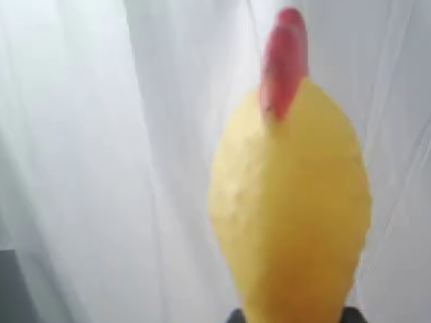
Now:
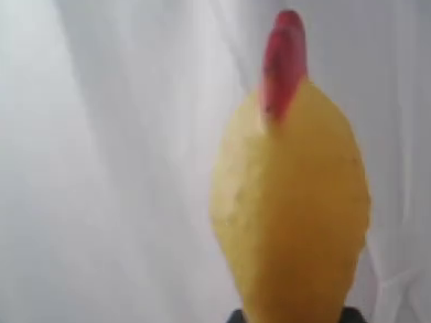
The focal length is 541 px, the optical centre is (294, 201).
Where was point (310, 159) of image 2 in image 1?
moved
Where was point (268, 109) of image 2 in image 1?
moved
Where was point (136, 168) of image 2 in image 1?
[171, 136]
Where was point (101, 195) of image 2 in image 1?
[141, 149]
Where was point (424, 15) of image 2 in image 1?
[387, 91]
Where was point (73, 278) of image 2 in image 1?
[113, 200]
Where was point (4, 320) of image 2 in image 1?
[50, 217]
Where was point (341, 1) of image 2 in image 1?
[335, 64]
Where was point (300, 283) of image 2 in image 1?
moved
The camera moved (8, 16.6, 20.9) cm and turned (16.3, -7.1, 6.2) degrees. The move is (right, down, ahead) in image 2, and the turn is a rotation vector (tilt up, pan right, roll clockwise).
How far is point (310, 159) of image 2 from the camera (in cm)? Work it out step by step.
In image 1: it moved, so can't triangulate
Estimated depth ≈ 8.6 cm
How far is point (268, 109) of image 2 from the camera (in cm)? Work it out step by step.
In image 1: it moved, so can't triangulate
Estimated depth ≈ 8.5 cm
